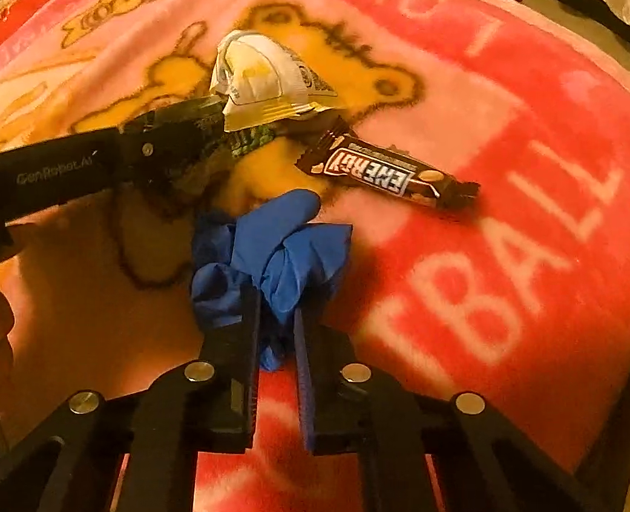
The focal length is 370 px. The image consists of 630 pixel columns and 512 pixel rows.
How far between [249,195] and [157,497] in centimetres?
14.4

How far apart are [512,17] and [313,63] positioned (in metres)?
0.148

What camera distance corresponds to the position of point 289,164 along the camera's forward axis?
0.580ft

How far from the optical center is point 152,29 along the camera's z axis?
0.831ft

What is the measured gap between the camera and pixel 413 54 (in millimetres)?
201

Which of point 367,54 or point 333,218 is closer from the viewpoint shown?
point 333,218

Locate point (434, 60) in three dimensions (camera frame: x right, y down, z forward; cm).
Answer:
(7.6, -11.5, 19.5)

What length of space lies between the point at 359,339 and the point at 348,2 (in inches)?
8.94

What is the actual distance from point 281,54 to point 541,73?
15.2 centimetres

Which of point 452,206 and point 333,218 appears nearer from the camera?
point 452,206

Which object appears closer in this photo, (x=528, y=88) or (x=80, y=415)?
(x=80, y=415)

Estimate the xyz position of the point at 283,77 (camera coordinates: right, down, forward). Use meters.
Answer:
(-0.014, -0.084, 0.160)

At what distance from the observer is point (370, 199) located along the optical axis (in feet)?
0.523

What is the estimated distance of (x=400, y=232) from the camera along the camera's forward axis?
0.150 m

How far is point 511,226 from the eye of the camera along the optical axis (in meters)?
0.142

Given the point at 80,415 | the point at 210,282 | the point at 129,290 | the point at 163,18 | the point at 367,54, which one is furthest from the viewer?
the point at 163,18

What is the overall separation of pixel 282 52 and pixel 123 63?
0.548 ft

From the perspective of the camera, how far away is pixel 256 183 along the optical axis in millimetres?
175

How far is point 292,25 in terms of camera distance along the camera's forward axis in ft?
0.737

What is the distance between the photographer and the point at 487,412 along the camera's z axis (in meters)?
0.071

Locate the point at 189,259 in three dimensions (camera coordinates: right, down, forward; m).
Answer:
(-0.057, 0.003, 0.164)

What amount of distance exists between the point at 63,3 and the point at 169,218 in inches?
24.72

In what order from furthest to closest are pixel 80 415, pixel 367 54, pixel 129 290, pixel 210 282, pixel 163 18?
pixel 163 18 > pixel 367 54 > pixel 129 290 > pixel 210 282 > pixel 80 415
